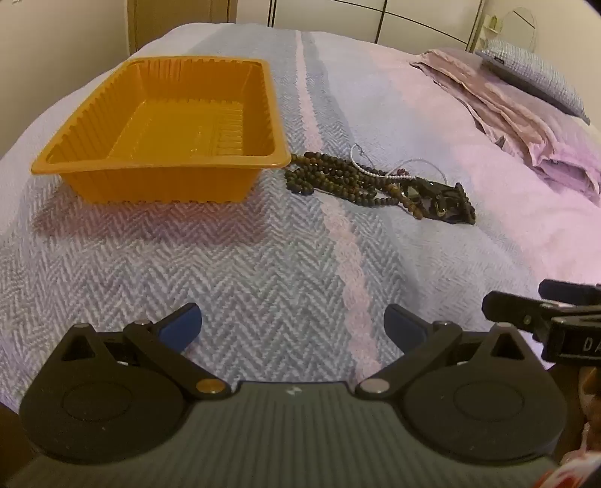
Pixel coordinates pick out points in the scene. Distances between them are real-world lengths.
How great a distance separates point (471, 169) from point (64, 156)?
0.552 metres

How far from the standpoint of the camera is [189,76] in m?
0.305

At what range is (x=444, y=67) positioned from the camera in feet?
2.518

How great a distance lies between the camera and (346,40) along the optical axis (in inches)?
39.61

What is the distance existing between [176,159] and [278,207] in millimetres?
102

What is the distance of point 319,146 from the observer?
13.07 inches

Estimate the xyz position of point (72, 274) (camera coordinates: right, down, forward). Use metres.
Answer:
(-0.156, 0.026, 0.149)

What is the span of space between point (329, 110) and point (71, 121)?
0.367 metres

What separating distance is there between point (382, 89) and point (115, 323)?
688 millimetres

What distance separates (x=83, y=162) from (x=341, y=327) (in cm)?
21.7

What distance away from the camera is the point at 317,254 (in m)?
0.211

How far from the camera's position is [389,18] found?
1.656 m

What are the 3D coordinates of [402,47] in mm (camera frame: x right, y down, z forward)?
(941, -1647, 1852)

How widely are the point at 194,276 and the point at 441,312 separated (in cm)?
19.6

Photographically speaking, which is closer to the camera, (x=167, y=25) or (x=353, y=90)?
(x=353, y=90)

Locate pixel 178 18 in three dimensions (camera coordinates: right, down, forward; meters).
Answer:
(-0.915, -1.741, 1.534)

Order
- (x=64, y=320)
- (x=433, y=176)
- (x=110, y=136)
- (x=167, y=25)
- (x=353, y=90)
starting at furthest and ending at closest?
(x=167, y=25) → (x=353, y=90) → (x=433, y=176) → (x=110, y=136) → (x=64, y=320)

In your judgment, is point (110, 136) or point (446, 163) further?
point (446, 163)

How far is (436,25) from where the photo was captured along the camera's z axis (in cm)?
163.8

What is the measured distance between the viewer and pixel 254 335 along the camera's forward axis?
6.23 inches

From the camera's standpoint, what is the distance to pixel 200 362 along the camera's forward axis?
0.464 feet

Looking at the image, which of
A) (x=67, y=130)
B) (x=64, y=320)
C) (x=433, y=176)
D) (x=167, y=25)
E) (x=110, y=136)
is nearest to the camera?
(x=64, y=320)

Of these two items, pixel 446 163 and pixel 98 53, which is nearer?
pixel 446 163
